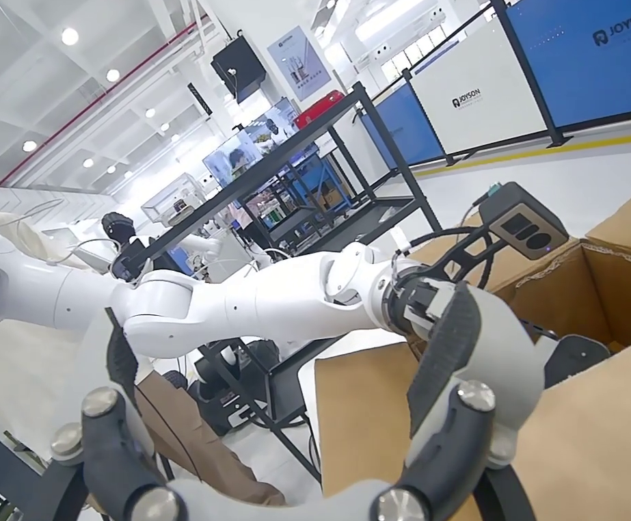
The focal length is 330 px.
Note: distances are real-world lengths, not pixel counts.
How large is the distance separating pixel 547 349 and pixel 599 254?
0.201 metres

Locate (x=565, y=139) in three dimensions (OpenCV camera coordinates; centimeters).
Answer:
(186.0, -88.8, 251.5)

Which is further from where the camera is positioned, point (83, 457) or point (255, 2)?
point (255, 2)

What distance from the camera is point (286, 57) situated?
3603mm

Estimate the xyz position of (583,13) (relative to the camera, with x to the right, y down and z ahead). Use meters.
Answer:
(1.639, -1.506, 1.986)

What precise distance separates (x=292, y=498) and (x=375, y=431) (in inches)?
41.29

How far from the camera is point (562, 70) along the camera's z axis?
2343mm

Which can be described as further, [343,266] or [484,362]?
[343,266]

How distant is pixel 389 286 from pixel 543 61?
3.005 meters

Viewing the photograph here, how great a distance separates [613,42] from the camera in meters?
1.946

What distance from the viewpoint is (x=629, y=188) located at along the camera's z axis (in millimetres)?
1600

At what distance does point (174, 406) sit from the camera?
83.1 centimetres

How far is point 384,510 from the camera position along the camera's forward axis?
5.9 centimetres

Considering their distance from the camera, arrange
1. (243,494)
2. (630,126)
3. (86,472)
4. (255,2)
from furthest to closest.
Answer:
(255,2)
(630,126)
(243,494)
(86,472)

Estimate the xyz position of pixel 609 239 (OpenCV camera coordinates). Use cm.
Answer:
(31.2, -2.1, 35.5)

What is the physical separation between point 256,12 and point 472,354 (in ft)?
14.463

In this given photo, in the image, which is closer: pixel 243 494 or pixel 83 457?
pixel 83 457

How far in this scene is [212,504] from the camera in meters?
0.061

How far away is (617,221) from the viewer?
364mm

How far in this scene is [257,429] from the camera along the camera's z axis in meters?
1.492

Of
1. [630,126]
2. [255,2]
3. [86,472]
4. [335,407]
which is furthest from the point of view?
[255,2]

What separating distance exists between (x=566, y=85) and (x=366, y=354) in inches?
116.40

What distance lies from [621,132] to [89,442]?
2.978 meters
